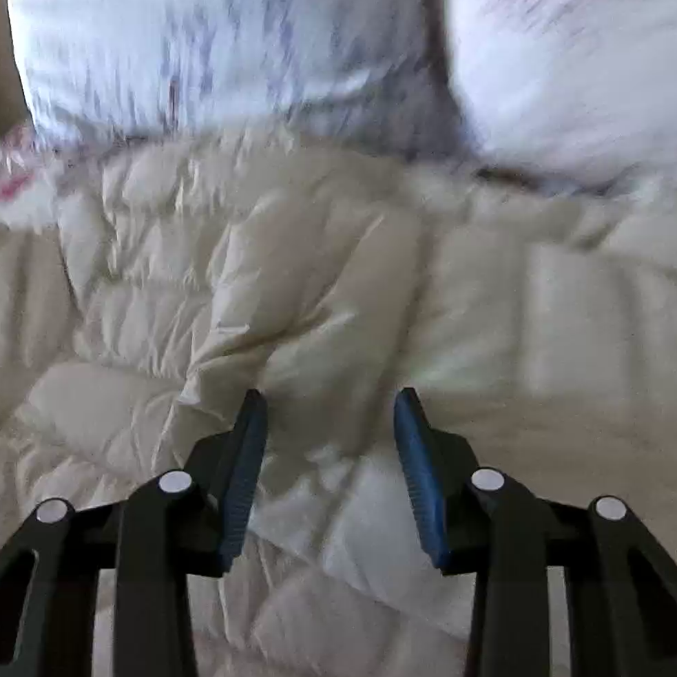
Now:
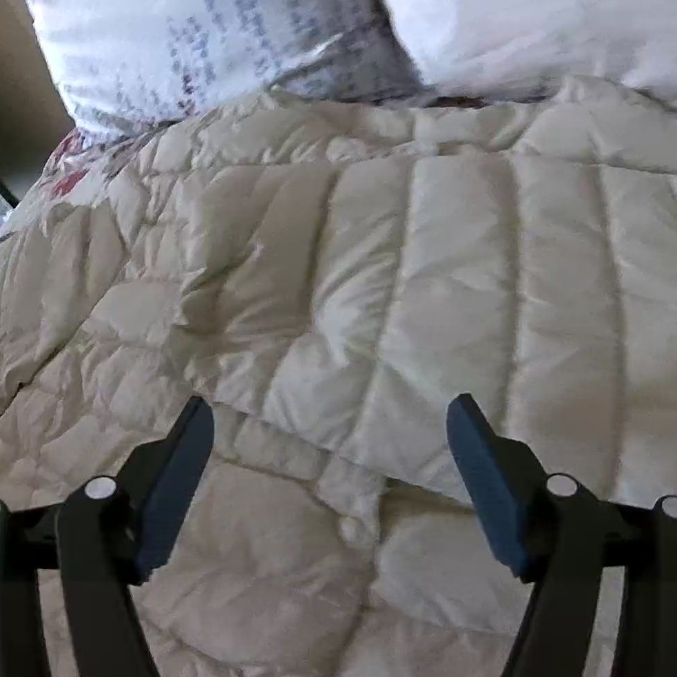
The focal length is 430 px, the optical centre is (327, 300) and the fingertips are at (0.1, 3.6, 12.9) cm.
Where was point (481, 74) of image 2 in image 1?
[555, 153]
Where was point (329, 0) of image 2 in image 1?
[383, 22]
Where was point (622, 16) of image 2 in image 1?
out of view
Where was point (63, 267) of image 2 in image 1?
out of view
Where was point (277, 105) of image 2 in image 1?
[297, 144]
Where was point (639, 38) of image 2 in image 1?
out of view
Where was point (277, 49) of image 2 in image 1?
[303, 70]
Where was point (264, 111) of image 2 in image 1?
[279, 149]
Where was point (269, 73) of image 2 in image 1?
[285, 99]
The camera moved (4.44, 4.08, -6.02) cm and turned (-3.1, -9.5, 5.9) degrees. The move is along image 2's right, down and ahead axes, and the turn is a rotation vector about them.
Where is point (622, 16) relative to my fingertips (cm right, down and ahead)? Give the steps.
Same point in image 1: out of view, so can't triangulate
Depth by eye ≈ 15.2 cm
Right of the camera ≈ 16.0 cm
Down from the camera ≈ -15.4 cm
From the fingertips = (right, down, depth) − fingertips = (16.0, -15.4, 15.2) − (0.1, 3.6, 12.9) = (15.9, -19.0, 2.3) cm
Between the fingers? no
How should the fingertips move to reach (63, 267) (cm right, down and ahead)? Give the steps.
Same point in image 1: out of view, so can't triangulate
Depth by eye ≈ 28.1 cm
Right of the camera ≈ -20.1 cm
Down from the camera ≈ -2.5 cm
From the fingertips = (right, down, depth) − fingertips = (-20.1, -2.5, 28.1) − (0.1, 3.6, 12.9) = (-20.2, -6.1, 15.2) cm
Between the fingers? no
